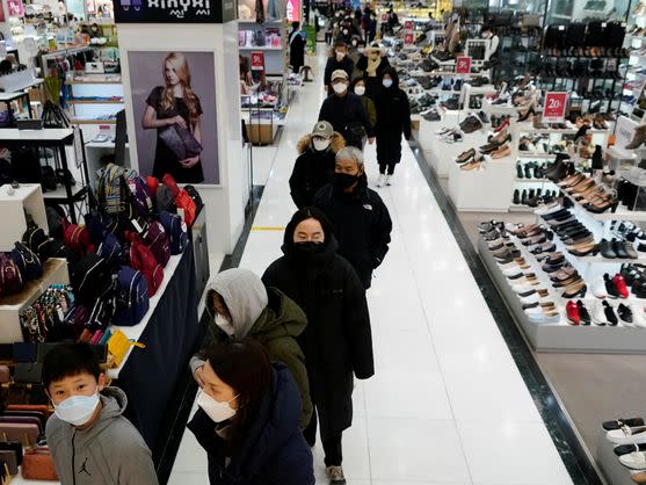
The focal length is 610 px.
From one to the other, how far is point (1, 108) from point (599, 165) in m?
10.3

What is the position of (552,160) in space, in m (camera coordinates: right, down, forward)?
(3.28, -1.17, 8.79)

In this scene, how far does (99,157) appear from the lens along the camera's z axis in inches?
311

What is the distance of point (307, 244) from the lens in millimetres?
3031

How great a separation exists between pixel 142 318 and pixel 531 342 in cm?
333

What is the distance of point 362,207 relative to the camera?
4.19 metres

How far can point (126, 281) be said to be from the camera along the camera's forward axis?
3599mm

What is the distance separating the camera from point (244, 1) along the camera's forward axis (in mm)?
14243

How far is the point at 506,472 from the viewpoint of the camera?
3.81 meters

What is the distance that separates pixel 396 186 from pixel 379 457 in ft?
20.0

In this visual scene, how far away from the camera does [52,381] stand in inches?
86.0

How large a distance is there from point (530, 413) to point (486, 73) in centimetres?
1245

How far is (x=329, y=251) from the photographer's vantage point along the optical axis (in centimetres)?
305

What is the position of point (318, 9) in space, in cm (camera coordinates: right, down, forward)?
(-33, -1583, 4162)

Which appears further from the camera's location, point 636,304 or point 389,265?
point 389,265

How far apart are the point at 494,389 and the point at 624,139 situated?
5873mm

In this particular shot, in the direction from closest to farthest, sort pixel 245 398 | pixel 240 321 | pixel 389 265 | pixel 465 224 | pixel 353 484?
pixel 245 398 < pixel 240 321 < pixel 353 484 < pixel 389 265 < pixel 465 224

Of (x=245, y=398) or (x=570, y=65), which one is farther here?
(x=570, y=65)

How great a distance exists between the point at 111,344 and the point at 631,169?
523cm

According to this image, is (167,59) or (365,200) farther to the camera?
(167,59)

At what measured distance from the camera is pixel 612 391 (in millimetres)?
4698

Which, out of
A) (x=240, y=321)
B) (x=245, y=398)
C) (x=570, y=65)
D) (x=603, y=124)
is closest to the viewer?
(x=245, y=398)

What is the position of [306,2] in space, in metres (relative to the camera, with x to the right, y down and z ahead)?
(-0.82, -11.94, 30.47)
